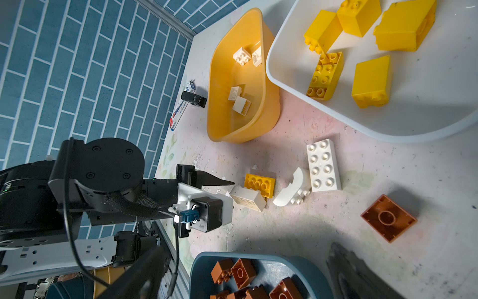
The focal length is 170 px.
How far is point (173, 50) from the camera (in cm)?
74.5
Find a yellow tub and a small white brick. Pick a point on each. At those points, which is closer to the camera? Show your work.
Yellow tub: pixel (254, 81), depth ≈ 38.1 cm
Small white brick: pixel (321, 151), depth ≈ 22.9 cm
Compare the depths: 22.9 < 38.1
Closer: small white brick
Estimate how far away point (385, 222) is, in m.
0.170
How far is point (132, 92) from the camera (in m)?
0.687
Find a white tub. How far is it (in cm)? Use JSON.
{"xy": [430, 109], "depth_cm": 17.4}
